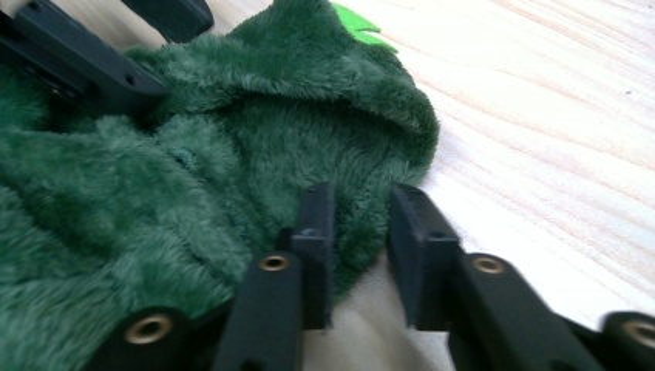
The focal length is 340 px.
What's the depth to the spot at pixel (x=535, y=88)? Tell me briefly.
134 mm or so.
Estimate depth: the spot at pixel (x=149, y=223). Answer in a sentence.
I'd estimate 90 mm.
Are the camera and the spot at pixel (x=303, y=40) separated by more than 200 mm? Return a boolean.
false
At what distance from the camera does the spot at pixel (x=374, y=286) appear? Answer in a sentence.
The depth is 96 mm.
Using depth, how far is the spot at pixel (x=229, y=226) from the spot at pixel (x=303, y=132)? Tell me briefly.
About 34 mm, straight-line.
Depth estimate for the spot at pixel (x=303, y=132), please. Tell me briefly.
Maybe 98 mm.
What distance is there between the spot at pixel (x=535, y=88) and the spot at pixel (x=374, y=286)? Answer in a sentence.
My estimate is 105 mm.
